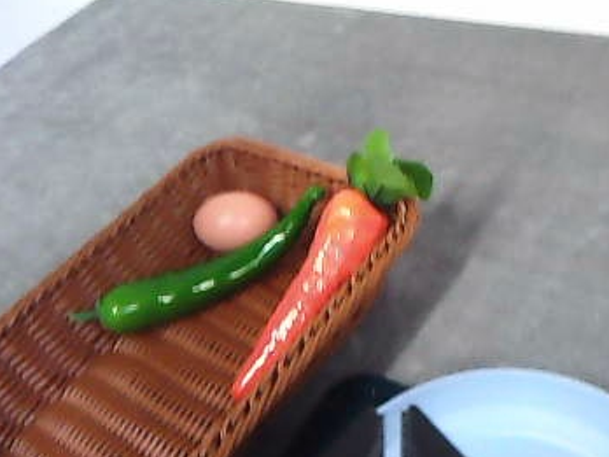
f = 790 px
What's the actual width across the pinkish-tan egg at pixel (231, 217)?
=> Somewhere near 2.1 inches.
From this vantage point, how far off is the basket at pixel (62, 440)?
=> 18.3 inches, roughly.
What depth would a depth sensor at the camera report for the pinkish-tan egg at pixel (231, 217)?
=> 20.6 inches or so.
